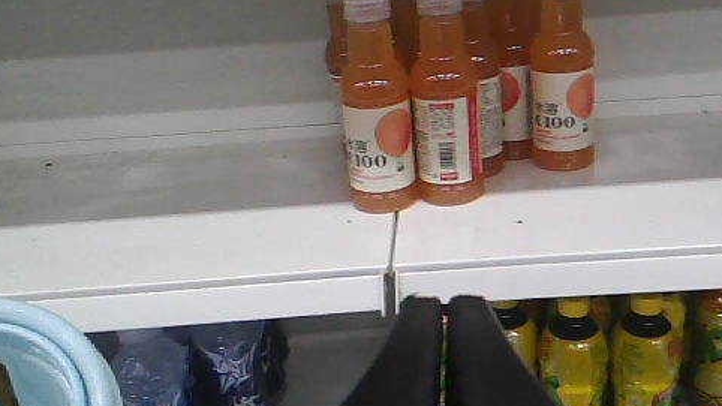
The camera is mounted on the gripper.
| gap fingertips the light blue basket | 215 mm. |
